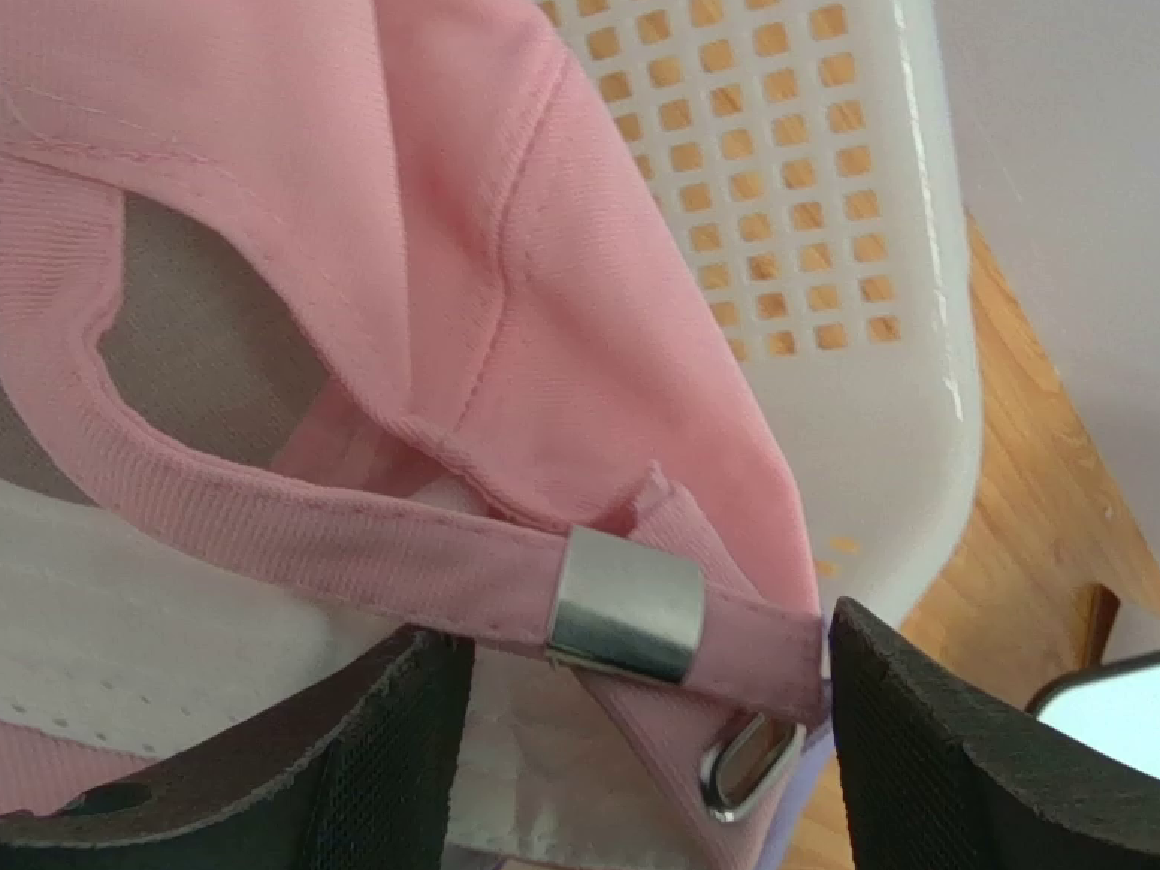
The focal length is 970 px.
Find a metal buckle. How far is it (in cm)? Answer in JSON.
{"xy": [627, 607], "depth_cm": 12.8}
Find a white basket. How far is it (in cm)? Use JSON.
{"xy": [806, 198], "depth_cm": 24.0}
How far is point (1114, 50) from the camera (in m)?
0.372
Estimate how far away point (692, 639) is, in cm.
13.0
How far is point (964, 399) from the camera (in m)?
0.246
